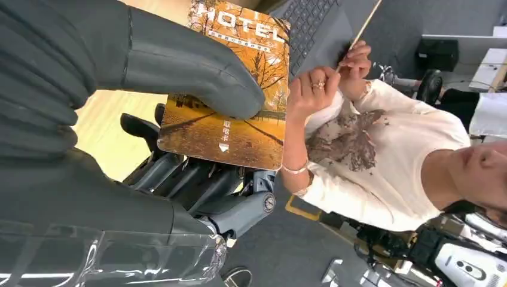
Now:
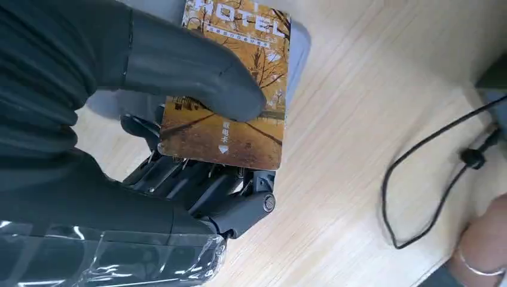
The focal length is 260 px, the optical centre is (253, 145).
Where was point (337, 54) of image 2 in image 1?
out of view
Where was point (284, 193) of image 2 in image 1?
[122, 93]
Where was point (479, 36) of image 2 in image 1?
out of view
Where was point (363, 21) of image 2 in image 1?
out of view
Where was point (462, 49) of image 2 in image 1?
out of view
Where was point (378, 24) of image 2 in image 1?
out of view
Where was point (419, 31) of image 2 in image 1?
out of view
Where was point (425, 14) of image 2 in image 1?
out of view
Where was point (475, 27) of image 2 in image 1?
out of view
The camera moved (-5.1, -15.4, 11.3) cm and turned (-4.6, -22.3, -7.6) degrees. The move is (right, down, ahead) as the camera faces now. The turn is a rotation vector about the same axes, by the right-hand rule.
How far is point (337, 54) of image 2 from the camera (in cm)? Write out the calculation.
Same point in image 1: out of view, so can't triangulate
Depth by eye ≈ 19.7 cm
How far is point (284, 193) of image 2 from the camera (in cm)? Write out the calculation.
Same point in image 1: (122, 93)
Lens distortion: small
With the camera's turn undone = (122, 93) rotated by (4.6, 22.3, 7.6) degrees = (240, 68)
Disparity in y = 68 − 193 = -125 px
Pixels from centre = 68 − 145 = -77 px
Depth = (focal length × move down − pixels from centre × move ahead) ÷ disparity = (260 × (-15.4) − (-77) × 11.3) ÷ (-125) = (-4004 − (-870.1)) ÷ (-125) = -3133.9 ÷ (-125) = 25.1 cm
